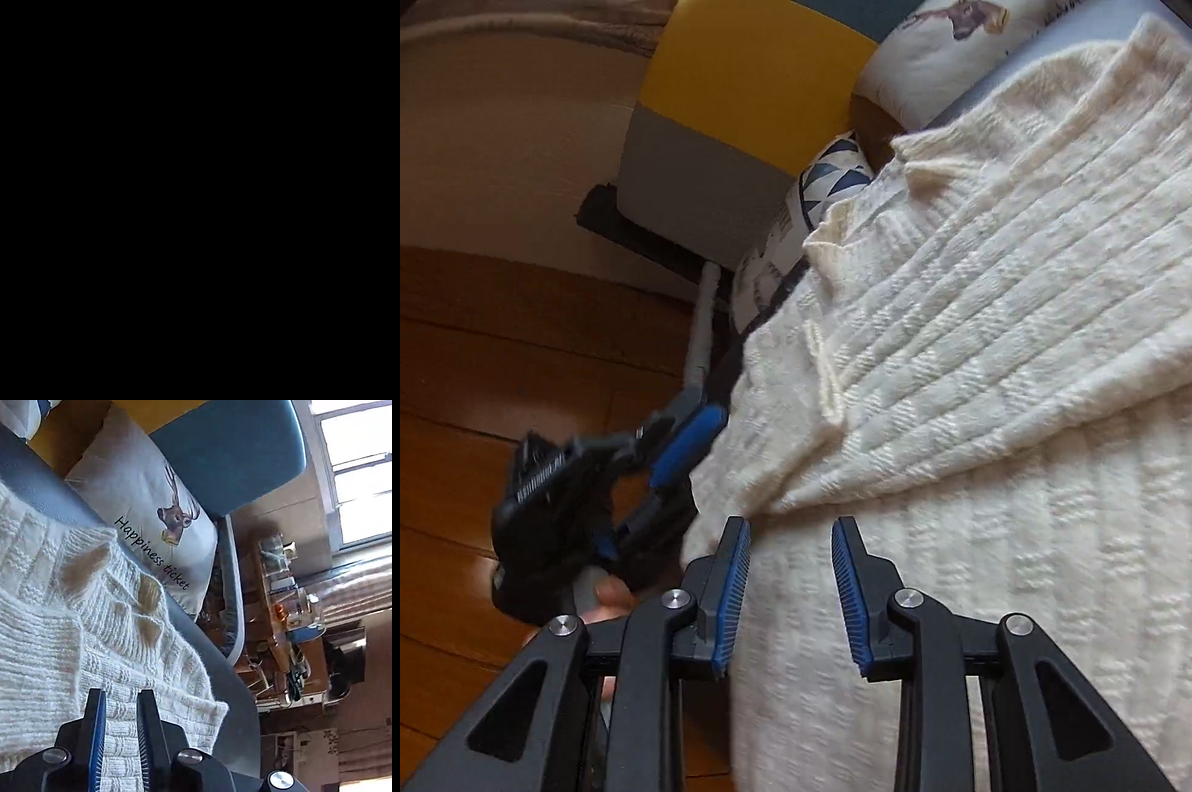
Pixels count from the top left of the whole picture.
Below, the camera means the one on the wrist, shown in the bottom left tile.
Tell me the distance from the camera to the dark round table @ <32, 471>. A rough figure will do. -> 223 mm
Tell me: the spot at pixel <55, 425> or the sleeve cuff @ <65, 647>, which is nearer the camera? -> The sleeve cuff @ <65, 647>
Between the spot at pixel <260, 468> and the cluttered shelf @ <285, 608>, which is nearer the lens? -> The spot at pixel <260, 468>
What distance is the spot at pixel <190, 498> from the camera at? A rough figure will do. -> 787 mm
